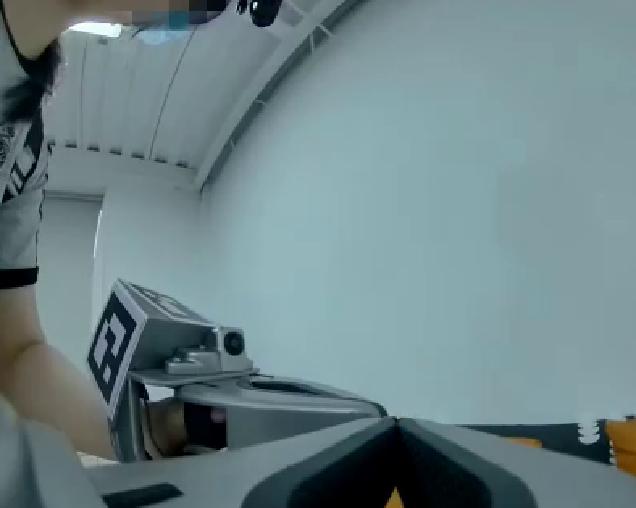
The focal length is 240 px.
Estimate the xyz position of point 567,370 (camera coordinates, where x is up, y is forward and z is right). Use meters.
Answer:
(-0.252, 0.315, 0.539)

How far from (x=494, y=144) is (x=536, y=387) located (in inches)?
26.33

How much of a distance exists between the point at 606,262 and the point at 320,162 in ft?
3.79

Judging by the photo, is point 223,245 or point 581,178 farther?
point 223,245

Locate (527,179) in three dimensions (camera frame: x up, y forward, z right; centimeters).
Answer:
(21.3, 46.3, 50.3)

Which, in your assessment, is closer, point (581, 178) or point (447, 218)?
point (581, 178)

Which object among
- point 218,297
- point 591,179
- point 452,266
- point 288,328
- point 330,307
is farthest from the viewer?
point 218,297

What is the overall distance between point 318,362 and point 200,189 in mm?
2492

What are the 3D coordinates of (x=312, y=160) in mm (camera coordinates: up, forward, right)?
(463, 1234, -41)

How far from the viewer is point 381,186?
33.90 inches

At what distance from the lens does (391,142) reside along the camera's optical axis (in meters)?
0.85

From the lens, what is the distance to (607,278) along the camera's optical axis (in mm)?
279

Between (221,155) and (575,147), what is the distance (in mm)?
2674

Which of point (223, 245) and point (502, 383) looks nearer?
point (502, 383)

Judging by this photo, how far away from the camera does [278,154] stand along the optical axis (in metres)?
1.54

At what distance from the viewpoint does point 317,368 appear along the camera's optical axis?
3.363 ft

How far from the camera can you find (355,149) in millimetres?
995

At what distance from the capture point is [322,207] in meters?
1.12

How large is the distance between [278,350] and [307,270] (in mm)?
488

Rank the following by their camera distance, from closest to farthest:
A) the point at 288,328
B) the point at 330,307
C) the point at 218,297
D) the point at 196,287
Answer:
the point at 330,307 < the point at 288,328 < the point at 218,297 < the point at 196,287

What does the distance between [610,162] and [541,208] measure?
0.21m

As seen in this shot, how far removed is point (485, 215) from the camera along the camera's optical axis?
1.805ft

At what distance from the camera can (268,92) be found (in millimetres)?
1849
